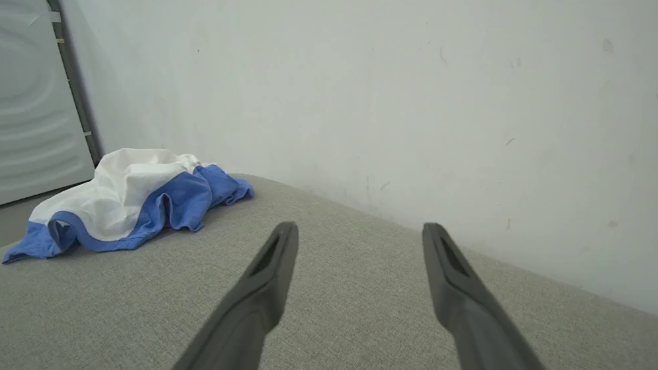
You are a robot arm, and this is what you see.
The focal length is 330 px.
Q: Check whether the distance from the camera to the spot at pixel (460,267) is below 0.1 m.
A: yes
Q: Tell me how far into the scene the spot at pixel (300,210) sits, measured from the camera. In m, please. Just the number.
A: 0.495
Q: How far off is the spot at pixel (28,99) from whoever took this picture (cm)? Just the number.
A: 131.5
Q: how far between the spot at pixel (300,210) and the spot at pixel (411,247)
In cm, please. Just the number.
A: 17.6
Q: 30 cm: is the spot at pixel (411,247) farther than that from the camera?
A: yes
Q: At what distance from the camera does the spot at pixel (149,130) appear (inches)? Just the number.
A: 46.4
